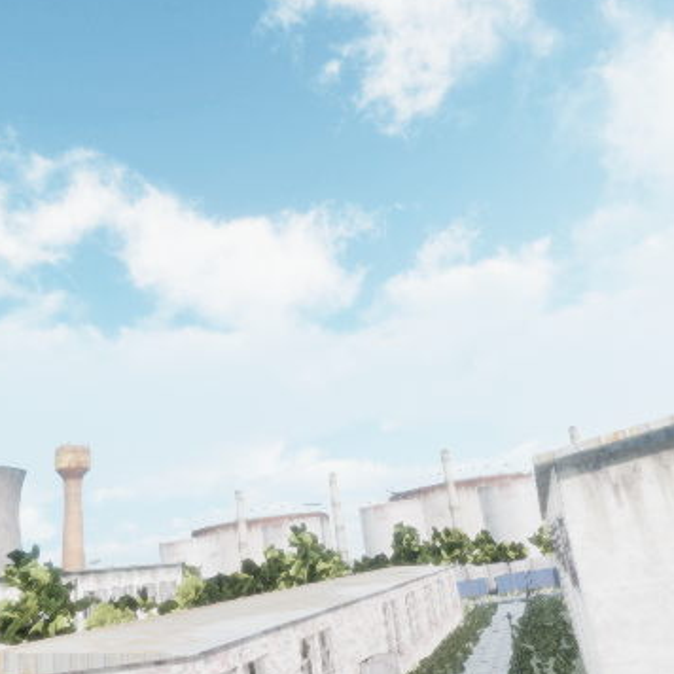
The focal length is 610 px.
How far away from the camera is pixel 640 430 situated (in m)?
11.7

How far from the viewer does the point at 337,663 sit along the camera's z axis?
23.9m

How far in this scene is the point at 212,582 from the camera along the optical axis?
47.2 meters

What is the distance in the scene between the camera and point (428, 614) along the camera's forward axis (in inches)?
1709

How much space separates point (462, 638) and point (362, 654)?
18.2 metres

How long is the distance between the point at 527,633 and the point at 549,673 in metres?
10.8

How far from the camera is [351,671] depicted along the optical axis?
2512 centimetres

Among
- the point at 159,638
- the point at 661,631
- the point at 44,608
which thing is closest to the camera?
the point at 661,631

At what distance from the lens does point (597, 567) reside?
460 inches

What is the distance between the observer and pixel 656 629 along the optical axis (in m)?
11.0

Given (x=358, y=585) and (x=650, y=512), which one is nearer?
(x=650, y=512)

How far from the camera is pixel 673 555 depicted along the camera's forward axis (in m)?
11.3

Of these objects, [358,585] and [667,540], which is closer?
[667,540]

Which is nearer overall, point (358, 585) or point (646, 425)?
point (646, 425)

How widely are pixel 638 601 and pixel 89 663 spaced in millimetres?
13532

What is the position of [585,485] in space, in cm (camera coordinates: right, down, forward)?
(526, 319, 1222)

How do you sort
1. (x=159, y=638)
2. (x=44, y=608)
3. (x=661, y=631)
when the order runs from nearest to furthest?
(x=661, y=631) → (x=159, y=638) → (x=44, y=608)

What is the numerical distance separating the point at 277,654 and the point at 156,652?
5.34 metres

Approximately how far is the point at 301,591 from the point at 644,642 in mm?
24669

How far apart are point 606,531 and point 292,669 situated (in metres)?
13.1

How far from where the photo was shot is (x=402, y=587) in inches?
1449

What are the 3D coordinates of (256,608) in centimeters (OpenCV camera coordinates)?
(-331, 1159, 2491)

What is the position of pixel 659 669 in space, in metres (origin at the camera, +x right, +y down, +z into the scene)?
(6.20, 6.41, 10.78)
